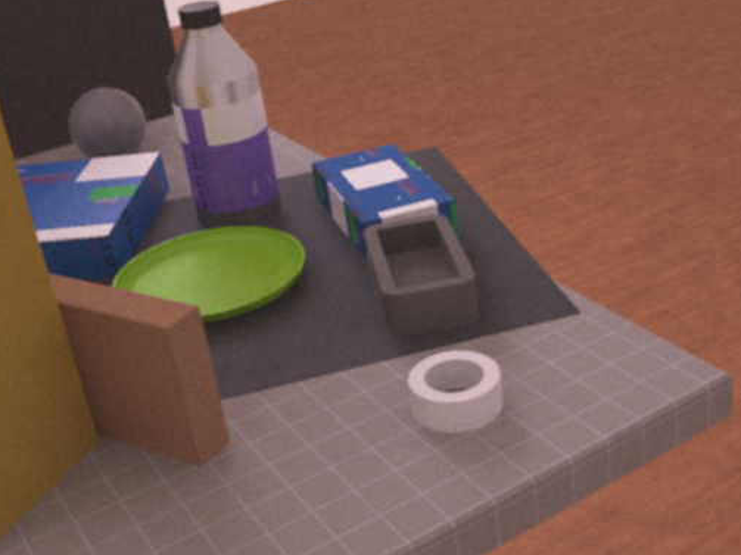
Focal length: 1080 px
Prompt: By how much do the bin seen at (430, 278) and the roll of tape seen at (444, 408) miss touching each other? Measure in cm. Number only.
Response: 5.6

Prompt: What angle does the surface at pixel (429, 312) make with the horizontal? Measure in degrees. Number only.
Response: 90

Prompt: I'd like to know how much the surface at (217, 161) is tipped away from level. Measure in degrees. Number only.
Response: 90

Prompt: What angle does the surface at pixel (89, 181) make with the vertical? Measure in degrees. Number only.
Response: 90

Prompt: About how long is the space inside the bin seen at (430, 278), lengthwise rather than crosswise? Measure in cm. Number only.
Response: 8.6

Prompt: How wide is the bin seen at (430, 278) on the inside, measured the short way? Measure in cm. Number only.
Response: 4.0

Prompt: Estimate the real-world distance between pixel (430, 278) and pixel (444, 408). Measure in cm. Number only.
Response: 15.4

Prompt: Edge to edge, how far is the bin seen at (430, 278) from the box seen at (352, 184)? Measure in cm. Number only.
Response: 0.3

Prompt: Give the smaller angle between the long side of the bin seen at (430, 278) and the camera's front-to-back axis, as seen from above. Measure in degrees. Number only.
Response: 4

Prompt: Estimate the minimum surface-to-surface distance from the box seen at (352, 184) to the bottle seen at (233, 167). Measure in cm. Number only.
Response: 2.8

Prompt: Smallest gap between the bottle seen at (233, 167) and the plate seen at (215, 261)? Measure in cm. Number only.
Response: 2.2

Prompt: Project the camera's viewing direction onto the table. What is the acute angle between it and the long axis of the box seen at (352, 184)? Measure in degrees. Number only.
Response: 15

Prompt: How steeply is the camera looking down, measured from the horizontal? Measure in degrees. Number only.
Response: 28

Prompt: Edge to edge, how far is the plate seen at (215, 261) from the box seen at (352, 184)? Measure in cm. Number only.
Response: 3.8

